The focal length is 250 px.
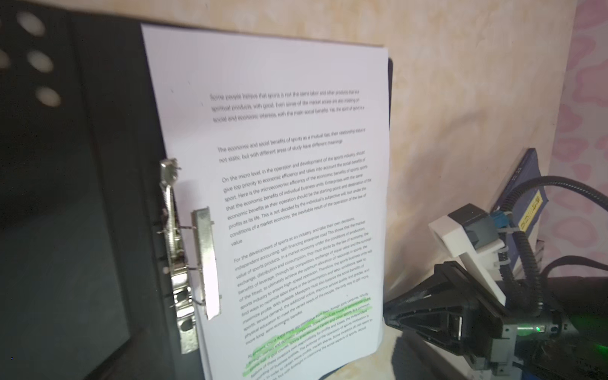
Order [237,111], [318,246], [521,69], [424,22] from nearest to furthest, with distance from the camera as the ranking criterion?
1. [237,111]
2. [318,246]
3. [424,22]
4. [521,69]

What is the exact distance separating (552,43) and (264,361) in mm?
681

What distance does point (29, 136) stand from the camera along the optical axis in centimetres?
10.9

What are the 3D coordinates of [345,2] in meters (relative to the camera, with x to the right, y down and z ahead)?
(0.032, -0.144, 0.219)

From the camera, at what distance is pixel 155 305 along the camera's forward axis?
156 millimetres

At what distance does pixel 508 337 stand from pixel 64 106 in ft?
1.23

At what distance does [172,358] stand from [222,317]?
0.136 ft

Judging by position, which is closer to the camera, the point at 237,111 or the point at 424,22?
the point at 237,111

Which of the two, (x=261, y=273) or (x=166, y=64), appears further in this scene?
(x=261, y=273)

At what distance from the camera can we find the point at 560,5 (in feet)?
1.67

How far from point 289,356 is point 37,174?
23.3cm

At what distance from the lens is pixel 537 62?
49.2cm

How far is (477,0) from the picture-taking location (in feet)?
1.13

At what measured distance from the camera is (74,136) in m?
0.12

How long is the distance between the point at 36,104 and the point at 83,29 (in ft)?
0.14

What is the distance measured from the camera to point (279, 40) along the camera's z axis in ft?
0.61

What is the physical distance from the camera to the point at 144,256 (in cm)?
14.8

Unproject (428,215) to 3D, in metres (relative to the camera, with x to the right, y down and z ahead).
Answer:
(0.160, 0.033, 0.354)

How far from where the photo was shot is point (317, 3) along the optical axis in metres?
0.20

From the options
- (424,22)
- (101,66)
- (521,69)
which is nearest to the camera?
(101,66)

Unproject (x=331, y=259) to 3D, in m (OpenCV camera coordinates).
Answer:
(0.025, 0.064, 0.251)

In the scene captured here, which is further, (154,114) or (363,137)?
(363,137)

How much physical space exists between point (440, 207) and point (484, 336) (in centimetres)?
15.2
